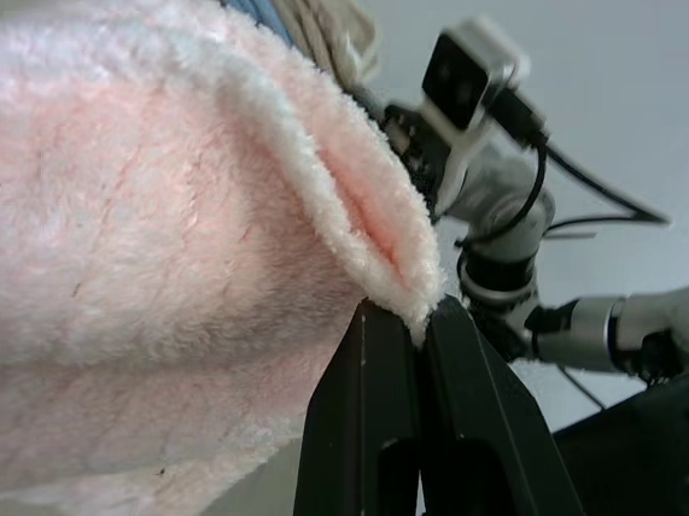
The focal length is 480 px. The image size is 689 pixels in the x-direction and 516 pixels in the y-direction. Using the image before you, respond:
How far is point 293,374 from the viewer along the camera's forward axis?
0.341 feet

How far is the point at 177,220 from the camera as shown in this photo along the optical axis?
0.268ft

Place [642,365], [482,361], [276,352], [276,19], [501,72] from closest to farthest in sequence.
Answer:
[482,361] < [276,352] < [501,72] < [642,365] < [276,19]

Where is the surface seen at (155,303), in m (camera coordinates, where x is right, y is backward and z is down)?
(-0.034, -0.086, 0.008)

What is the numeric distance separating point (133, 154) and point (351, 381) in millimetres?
49

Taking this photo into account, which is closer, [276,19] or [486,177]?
[486,177]

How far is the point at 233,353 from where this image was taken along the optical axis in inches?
3.88

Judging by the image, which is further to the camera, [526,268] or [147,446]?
[526,268]

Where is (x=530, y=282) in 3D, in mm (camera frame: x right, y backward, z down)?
(151, -383, 20)

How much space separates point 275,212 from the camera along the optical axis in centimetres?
8.7

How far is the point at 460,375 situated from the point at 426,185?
0.812 feet

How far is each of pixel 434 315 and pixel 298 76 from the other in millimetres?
47

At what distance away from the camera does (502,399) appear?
0.066 meters

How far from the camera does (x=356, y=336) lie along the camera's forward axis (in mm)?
74

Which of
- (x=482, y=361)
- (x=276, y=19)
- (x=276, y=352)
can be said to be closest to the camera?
(x=482, y=361)

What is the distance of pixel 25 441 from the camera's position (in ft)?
0.333

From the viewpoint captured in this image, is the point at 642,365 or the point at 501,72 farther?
the point at 642,365

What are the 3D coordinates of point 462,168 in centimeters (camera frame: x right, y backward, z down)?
(7.3, -29.2, -5.5)

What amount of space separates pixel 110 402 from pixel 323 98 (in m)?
0.077

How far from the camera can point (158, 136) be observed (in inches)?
3.02

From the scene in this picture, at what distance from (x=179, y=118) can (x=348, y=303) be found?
0.145 feet

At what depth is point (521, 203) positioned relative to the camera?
1.093 feet
